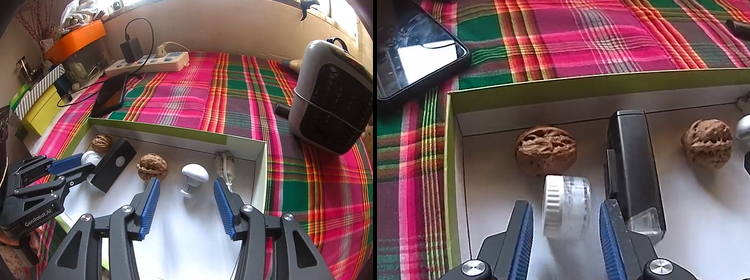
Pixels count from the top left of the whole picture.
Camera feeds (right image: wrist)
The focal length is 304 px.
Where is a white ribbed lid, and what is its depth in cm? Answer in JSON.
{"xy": [566, 206], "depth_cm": 12.0}
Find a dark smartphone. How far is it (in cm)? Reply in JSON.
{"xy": [405, 48], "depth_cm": 20.1}
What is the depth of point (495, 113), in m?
0.157
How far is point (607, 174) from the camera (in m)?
0.141
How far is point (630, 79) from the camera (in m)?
0.162
